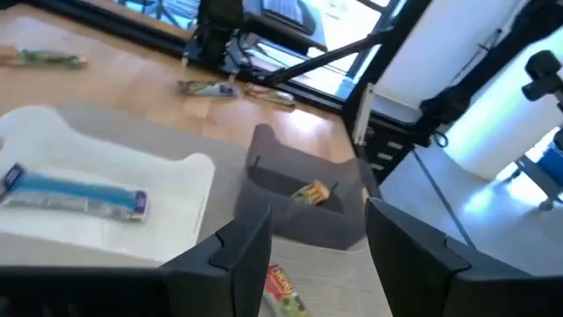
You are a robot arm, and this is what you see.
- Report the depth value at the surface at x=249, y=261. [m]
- 0.074 m from the camera.
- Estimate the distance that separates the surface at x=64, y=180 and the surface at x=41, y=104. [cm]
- My estimate is 16.9 cm.
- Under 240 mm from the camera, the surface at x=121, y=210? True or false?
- false
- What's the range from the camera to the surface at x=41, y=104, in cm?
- Roughly 38.9 cm from the viewpoint.
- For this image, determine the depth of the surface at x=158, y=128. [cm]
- I'd say 44.9 cm.
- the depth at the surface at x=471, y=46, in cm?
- It's roughly 312.8 cm from the lens.
